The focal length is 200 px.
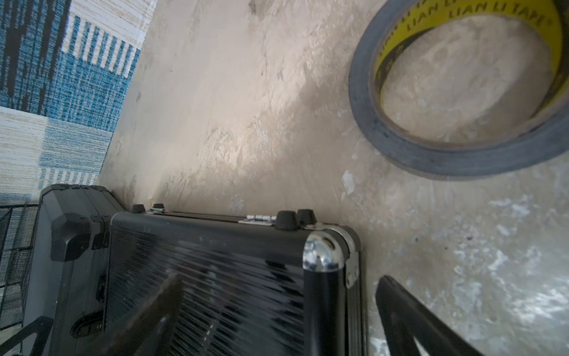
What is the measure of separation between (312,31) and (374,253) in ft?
0.597

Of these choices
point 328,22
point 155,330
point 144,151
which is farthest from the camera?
point 144,151

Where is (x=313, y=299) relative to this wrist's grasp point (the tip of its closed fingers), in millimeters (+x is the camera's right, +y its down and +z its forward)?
(15, 7, 5)

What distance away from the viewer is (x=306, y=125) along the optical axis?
178mm

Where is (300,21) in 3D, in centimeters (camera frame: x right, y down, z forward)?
(1.8, -13.8, 19.0)

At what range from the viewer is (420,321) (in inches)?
2.69

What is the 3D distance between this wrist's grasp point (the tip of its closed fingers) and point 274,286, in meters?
0.022

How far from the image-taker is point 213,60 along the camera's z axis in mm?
268

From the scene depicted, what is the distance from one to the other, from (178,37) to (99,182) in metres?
0.431

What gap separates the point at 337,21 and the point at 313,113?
0.240 feet

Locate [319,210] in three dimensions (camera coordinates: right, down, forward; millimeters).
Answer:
(31, 26, 165)

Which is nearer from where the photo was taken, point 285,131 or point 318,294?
point 318,294

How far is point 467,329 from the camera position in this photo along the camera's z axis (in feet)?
0.366

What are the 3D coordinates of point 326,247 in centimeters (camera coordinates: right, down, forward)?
(2.3, 3.4, 10.2)

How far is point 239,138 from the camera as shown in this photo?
22.6cm

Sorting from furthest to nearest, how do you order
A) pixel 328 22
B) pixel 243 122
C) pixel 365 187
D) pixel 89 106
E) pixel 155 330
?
1. pixel 89 106
2. pixel 243 122
3. pixel 328 22
4. pixel 365 187
5. pixel 155 330

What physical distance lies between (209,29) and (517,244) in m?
0.360

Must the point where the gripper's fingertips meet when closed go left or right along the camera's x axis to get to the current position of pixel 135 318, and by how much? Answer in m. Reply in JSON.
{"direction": "left", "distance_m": 0.051}

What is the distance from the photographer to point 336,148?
161 mm

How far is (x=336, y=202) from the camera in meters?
0.157

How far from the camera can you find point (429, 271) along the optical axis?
0.123 m

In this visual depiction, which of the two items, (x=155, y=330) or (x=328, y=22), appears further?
(x=328, y=22)

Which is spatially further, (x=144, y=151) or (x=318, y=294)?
(x=144, y=151)

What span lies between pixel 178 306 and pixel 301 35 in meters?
0.214

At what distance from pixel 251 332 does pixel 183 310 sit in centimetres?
7.4

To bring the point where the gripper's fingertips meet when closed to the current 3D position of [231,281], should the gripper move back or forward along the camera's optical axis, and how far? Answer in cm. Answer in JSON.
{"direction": "forward", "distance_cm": 4.0}

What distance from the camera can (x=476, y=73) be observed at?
0.115m
